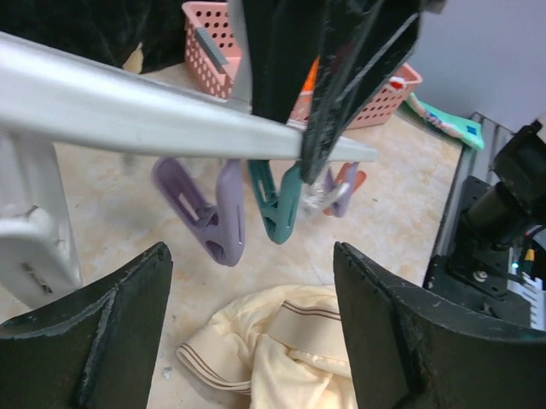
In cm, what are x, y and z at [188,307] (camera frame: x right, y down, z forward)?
(-7.3, 8.9, 31.4)

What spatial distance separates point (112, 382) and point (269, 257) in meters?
0.288

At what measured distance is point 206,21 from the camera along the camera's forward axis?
0.510 m

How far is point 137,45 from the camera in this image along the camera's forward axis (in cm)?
45.0

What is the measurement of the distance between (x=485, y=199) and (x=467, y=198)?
0.203ft

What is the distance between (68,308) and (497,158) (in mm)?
456

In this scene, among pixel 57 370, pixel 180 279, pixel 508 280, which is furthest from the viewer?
pixel 508 280

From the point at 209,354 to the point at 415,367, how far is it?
0.773ft

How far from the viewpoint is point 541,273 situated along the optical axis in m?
0.475

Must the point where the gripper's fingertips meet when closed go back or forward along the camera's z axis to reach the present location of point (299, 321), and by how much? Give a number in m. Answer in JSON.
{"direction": "forward", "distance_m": 0.144}

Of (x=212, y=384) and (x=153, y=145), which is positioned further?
(x=212, y=384)

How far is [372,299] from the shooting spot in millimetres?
102

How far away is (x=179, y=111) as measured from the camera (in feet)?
0.249

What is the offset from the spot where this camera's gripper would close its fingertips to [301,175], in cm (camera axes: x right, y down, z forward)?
(2.1, -3.2, 1.2)

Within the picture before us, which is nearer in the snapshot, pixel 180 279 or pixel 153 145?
pixel 153 145

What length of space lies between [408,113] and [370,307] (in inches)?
23.26

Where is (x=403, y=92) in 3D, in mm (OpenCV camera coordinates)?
(186, -160, 536)

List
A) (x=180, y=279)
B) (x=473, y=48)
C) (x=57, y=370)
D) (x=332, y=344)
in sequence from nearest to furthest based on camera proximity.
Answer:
(x=57, y=370) < (x=332, y=344) < (x=180, y=279) < (x=473, y=48)

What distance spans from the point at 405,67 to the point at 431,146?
0.129 meters

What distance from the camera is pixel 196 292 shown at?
324 millimetres

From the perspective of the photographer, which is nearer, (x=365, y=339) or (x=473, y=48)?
(x=365, y=339)

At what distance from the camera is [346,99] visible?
0.150 meters

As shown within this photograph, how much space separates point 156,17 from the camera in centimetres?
44.2

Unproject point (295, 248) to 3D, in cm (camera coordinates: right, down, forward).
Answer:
(2.3, 4.6, 38.7)

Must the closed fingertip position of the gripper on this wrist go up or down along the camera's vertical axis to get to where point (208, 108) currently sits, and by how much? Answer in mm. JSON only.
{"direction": "up", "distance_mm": 42}

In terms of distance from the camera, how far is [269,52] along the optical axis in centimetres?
13.6

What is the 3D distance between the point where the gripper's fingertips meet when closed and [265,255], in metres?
0.224
